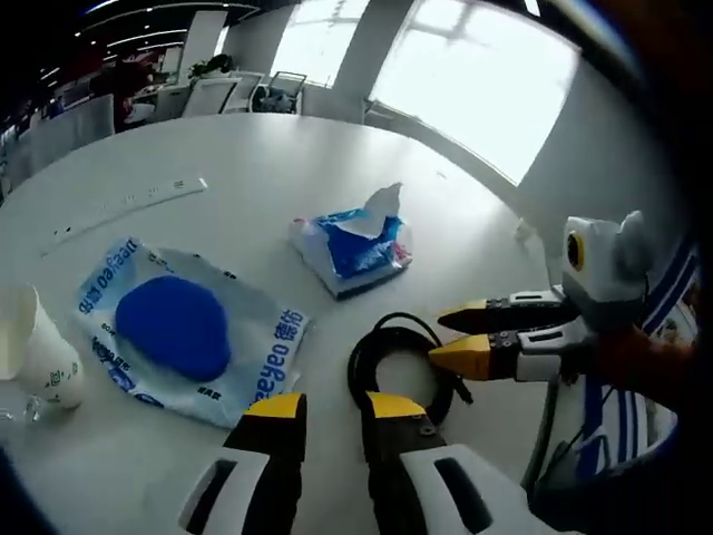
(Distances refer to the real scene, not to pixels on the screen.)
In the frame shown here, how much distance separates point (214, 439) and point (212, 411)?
2.1 centimetres

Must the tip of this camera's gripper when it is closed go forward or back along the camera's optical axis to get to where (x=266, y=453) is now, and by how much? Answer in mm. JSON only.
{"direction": "back", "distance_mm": 65}

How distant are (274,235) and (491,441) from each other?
1.087ft

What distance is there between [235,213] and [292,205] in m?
0.078

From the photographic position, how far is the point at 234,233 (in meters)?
0.243

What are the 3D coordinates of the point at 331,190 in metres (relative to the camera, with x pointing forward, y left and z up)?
(0.356, 0.024, 0.148)

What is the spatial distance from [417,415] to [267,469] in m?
0.061

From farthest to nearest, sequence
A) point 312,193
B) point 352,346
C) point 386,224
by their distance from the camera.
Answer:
point 312,193 → point 386,224 → point 352,346

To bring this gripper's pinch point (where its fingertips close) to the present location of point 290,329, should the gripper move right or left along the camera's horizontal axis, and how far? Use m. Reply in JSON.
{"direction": "left", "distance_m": 0.042}

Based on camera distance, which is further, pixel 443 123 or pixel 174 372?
pixel 443 123

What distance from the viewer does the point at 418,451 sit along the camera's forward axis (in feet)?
0.201

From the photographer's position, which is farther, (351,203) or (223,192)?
(351,203)

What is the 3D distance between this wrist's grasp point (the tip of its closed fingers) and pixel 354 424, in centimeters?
6.7

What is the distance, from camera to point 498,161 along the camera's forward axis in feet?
4.815

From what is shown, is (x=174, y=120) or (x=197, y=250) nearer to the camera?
(x=197, y=250)

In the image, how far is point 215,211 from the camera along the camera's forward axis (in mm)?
258

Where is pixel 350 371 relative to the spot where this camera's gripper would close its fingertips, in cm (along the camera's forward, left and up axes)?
(6.0, -0.6, -2.2)

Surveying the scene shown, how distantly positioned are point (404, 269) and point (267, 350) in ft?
0.620

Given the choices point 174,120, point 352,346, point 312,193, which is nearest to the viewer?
point 352,346

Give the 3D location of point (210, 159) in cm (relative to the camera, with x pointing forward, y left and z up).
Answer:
(33.9, 25.2, 22.7)

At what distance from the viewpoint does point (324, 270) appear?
0.786 feet

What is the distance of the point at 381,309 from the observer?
0.235 m

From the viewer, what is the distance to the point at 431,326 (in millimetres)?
241

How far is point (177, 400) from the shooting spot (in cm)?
12.4

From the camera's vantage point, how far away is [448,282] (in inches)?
11.60

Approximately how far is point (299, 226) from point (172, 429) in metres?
0.235

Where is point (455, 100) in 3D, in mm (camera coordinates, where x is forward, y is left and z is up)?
(1497, -990, 1660)
